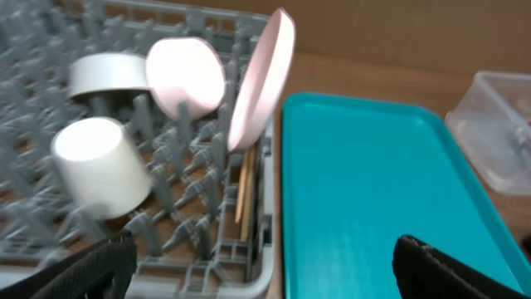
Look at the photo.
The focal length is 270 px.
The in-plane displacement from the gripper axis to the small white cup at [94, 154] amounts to 15.3 centimeters to the left and 3.6 centimeters down.
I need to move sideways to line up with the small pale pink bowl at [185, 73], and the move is 10.0 centimeters to the left.
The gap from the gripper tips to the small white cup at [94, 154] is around 21.2 centimeters.
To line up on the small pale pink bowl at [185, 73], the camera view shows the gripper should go up.
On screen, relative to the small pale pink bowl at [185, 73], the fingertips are lower.
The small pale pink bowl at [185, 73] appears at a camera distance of 33.1 centimeters.
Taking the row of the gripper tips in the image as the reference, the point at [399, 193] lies above it.
